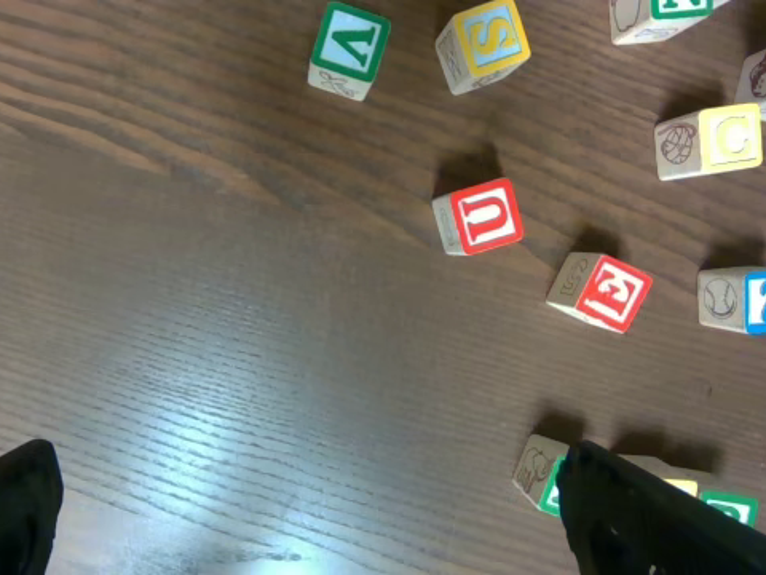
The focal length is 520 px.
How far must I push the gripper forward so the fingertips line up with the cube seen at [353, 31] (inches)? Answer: 7.4
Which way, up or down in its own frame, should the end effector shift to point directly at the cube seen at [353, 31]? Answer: up
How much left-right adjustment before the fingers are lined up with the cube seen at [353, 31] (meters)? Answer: 0.022 right
